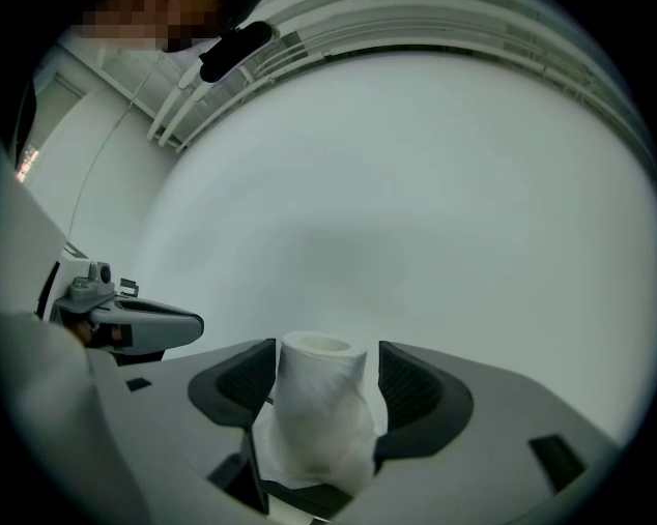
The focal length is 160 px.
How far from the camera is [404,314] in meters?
0.14

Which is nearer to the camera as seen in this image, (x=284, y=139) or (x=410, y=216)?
(x=410, y=216)

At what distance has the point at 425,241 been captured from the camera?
15.2cm

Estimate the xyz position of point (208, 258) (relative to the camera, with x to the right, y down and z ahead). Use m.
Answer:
(-0.247, -0.009, 0.278)

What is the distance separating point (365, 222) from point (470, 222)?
0.12 m

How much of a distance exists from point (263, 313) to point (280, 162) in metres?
0.29

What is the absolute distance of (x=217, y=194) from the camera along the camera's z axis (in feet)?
1.15

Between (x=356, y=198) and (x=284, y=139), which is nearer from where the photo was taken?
(x=356, y=198)

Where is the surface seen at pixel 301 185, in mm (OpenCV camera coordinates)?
(-45, -125, 239)

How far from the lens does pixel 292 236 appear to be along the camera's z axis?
213 mm

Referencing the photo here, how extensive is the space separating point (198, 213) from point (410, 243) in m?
0.52

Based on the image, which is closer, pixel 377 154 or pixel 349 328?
pixel 349 328

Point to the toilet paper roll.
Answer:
(320, 417)

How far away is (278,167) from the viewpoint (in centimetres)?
28.0

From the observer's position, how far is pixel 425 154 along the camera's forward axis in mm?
180

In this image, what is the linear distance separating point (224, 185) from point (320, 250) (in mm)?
363

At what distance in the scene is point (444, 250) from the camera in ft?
0.47

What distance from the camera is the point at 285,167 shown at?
0.890 ft
